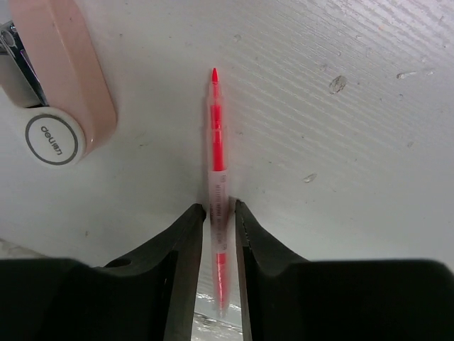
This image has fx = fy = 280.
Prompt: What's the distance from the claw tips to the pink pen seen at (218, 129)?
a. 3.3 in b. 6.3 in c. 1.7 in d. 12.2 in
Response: c

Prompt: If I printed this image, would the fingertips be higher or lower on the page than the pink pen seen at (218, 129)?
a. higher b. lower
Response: b

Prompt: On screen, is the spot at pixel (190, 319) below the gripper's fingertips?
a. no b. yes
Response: b

